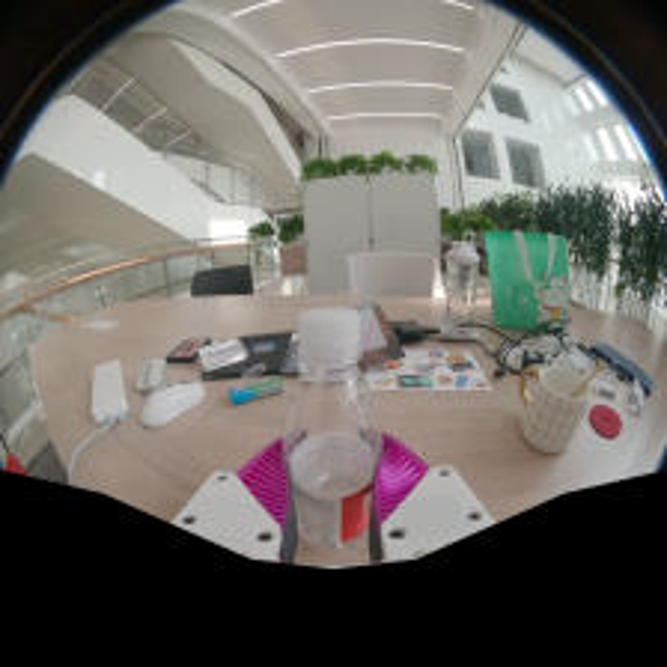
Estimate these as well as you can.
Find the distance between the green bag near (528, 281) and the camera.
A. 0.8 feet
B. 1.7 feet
B
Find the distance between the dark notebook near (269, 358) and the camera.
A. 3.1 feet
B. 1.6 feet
B
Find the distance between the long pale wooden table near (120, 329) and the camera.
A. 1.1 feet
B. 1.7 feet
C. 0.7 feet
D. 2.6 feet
D
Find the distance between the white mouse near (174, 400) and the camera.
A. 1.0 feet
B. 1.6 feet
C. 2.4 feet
A
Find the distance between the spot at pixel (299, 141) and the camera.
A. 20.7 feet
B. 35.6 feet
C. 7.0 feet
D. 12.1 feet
A
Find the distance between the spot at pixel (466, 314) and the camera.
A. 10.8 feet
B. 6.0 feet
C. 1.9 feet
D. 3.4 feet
C
